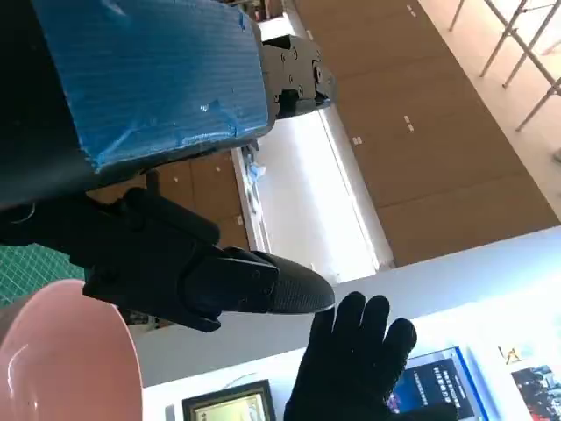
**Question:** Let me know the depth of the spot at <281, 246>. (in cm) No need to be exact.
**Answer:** The spot at <281, 246> sits about 202 centimetres away.

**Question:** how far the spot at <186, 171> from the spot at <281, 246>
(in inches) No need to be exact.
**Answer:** Roughly 29 inches.

